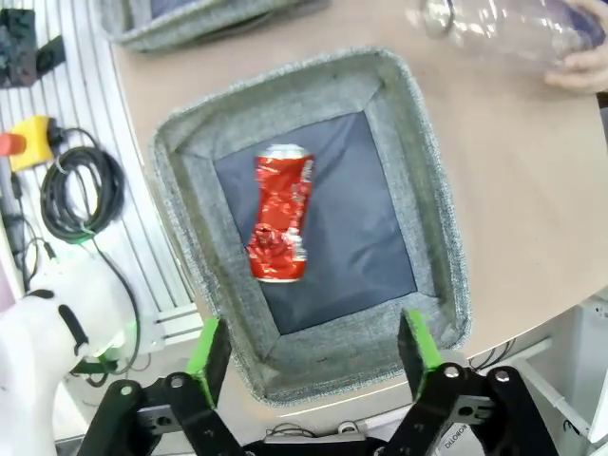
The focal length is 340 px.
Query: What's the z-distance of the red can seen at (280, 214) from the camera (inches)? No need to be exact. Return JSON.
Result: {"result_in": 12}
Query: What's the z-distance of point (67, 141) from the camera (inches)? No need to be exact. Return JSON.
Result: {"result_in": 17}
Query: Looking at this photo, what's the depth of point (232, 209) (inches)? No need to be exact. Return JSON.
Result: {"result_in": 13}
